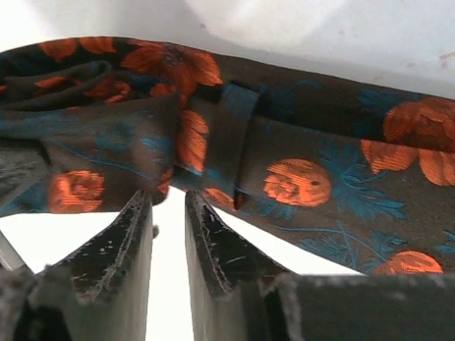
- side offset from the fingertips to the fabric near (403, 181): 2.8 inches right.
- the fabric observed depth: 5.0 inches.
